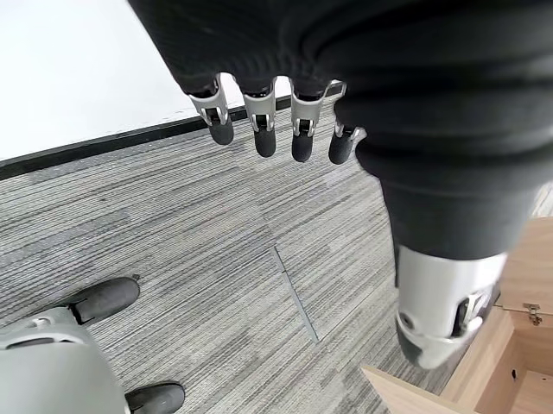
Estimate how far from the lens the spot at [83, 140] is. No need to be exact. About 20in
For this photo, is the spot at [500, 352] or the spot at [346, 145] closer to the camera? The spot at [346, 145]
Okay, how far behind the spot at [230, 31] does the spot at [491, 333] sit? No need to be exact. About 43in
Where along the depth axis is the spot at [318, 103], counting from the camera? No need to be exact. About 6in
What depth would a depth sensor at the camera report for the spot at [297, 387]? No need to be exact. About 28in
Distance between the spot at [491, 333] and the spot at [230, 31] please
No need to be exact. About 60in
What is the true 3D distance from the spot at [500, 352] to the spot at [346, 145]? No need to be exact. About 54in
